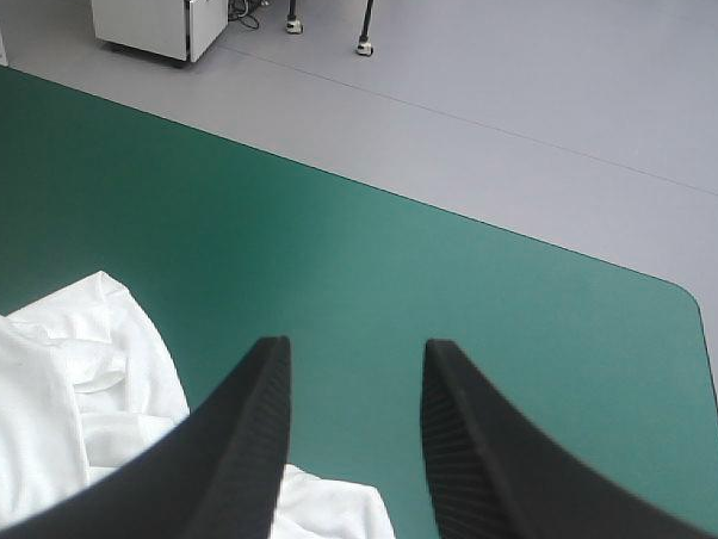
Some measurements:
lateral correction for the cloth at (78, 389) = 22.8 centimetres to the left
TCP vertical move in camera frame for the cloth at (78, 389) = Down
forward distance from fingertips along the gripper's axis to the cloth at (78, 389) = 30.8 centimetres
